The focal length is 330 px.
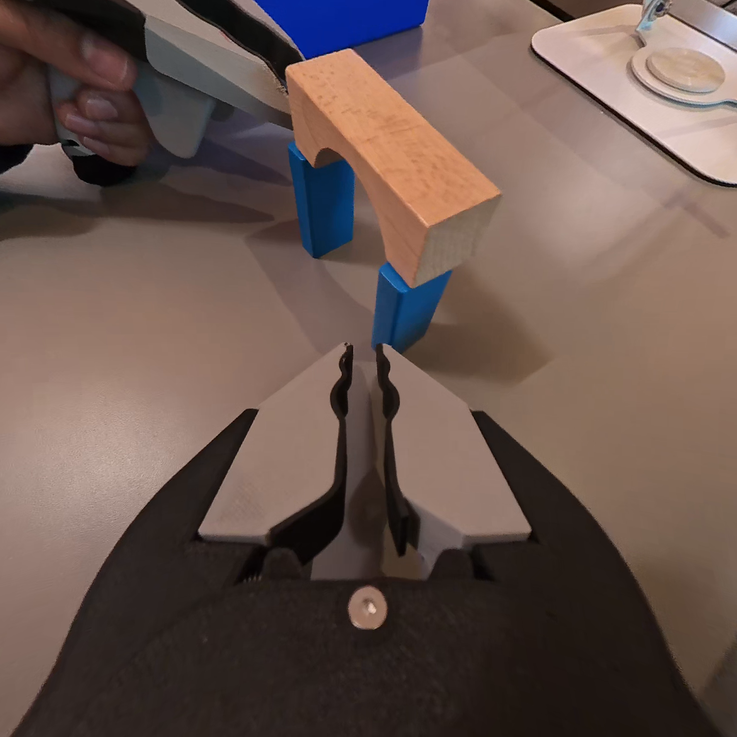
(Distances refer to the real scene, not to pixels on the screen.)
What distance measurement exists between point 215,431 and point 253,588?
121 millimetres

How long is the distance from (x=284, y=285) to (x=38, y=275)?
0.455ft

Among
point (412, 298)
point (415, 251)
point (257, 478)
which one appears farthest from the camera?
point (412, 298)

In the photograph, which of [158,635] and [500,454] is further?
[500,454]

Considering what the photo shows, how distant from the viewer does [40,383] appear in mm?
164

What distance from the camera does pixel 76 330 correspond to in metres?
0.18

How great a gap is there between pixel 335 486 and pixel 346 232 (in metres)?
0.17

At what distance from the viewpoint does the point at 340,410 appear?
105 mm

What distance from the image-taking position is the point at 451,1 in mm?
345

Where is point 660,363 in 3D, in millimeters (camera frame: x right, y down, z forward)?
(161, -3, 186)

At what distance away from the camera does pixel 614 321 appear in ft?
0.64

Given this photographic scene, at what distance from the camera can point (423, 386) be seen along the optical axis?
106mm

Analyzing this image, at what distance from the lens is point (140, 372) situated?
16.9 centimetres

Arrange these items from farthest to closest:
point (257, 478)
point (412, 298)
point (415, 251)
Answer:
point (412, 298) > point (415, 251) > point (257, 478)

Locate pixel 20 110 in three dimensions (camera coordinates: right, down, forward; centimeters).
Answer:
(-18.1, -13.4, 17.6)

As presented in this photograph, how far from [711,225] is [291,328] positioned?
290 millimetres

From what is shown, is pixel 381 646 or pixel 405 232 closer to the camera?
pixel 381 646

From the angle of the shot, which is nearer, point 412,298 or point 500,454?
point 500,454

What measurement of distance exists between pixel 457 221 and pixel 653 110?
31.5cm

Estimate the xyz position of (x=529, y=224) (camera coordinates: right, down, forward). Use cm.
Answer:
(10.7, -9.5, 22.5)

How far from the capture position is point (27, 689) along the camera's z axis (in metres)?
0.12

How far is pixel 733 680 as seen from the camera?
128 mm
